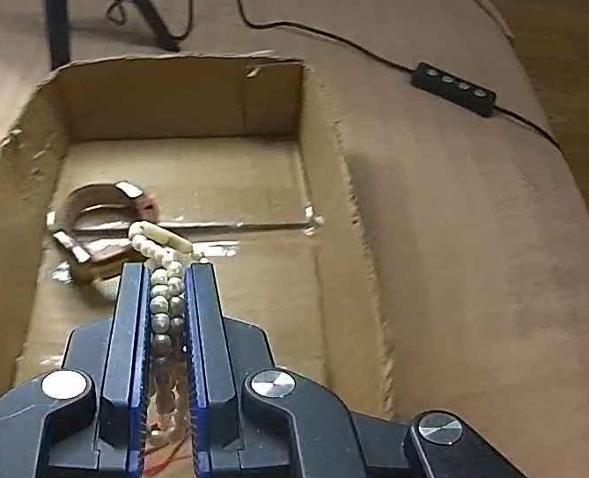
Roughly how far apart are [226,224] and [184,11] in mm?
251

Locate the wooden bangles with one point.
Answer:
(104, 216)

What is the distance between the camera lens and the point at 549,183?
36.2 centimetres

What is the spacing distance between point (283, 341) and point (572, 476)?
0.18 m

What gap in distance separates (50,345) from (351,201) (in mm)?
167

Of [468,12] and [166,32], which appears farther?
[468,12]

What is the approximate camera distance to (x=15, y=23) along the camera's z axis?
1.418 ft

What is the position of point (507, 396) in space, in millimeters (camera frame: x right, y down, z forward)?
(117, 87, 269)

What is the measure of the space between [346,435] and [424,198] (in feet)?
0.92

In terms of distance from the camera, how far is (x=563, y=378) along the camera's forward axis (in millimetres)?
277

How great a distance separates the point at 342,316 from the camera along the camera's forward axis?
0.839ft

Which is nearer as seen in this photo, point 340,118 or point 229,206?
point 229,206

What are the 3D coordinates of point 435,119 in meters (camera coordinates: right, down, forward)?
(0.107, -0.084, 0.389)

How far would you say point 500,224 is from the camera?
1.104 feet

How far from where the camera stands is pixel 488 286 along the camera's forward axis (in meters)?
0.31

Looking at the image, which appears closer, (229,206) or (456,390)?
(456,390)

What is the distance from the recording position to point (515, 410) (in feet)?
0.87

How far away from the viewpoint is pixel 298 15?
0.46 meters
